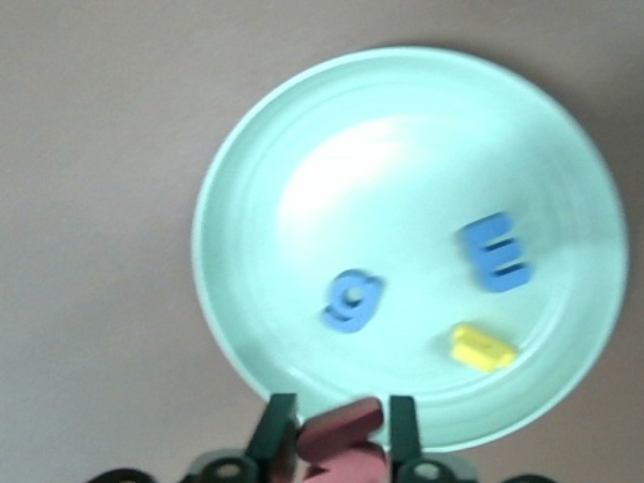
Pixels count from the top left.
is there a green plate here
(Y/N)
Y
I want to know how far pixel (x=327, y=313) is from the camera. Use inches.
11.7
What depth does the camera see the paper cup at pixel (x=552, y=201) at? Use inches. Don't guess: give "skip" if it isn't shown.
skip
